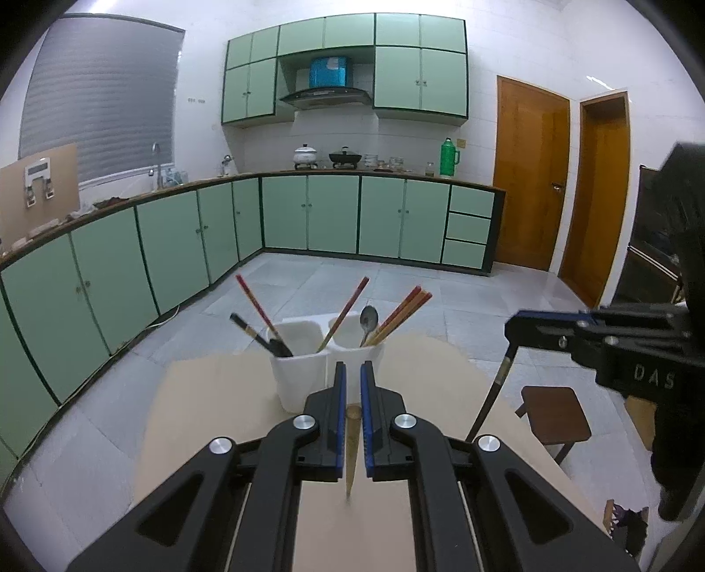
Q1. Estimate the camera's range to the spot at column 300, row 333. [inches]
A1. 14.1 inches

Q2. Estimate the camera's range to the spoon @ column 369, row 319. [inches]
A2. 14.9 inches

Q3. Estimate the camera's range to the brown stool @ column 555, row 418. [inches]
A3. 24.1 inches

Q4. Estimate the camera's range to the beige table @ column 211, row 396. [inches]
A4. 14.7 inches

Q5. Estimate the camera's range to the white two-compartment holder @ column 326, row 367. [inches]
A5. 12.8 inches

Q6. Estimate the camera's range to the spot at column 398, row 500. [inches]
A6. 9.9 inches

